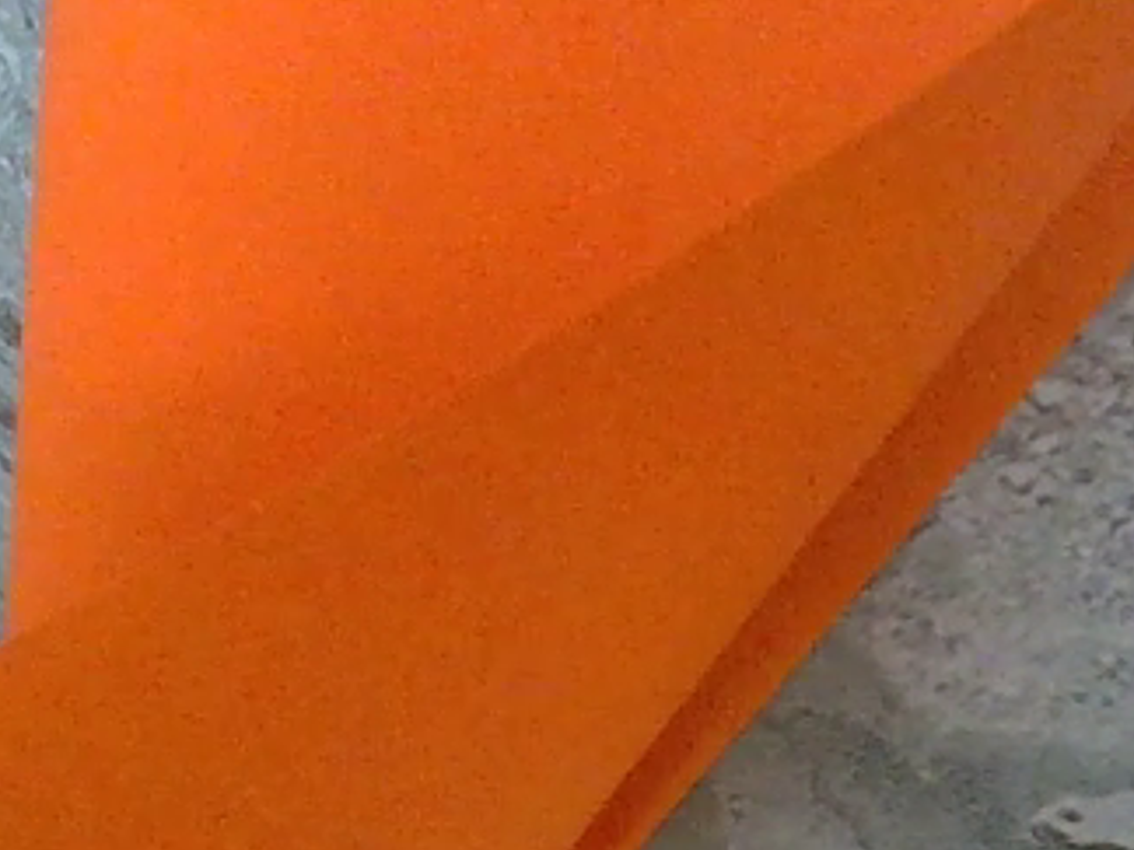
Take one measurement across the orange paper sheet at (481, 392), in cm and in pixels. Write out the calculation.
Actual span: about 6.9 cm
Opposite edges: (50, 30), (795, 656)
Apparent span = sqrt((795 - 50)^2 + (656 - 30)^2) = 973 px
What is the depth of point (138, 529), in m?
0.106
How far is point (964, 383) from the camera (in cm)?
8.0
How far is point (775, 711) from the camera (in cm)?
9.0
